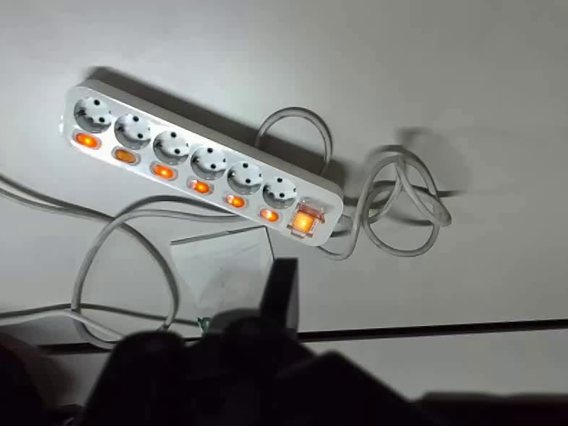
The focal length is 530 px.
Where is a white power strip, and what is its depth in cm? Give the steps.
Pixel: (121, 129)
Edges: (65, 106), (337, 221)
Span in the image = √((337 − 65)² + (221 − 106)²) = 295 px
Real span ≈ 31.1 cm
Depth = focal length × real span / span in the image = 530 × 31.1 / 295 = 55.9 cm
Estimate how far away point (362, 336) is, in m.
0.78
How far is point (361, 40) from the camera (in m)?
0.57
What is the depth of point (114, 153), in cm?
57.1
